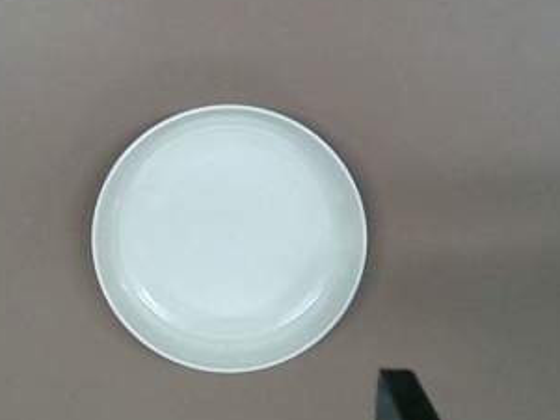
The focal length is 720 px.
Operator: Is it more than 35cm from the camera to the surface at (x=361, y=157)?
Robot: Yes
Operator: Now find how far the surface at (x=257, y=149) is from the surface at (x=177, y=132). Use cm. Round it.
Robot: 6cm
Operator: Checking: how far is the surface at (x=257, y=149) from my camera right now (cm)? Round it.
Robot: 53cm
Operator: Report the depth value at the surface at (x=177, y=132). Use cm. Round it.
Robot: 52cm
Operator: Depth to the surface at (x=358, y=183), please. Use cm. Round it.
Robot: 55cm
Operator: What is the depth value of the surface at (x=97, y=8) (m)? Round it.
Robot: 0.50m
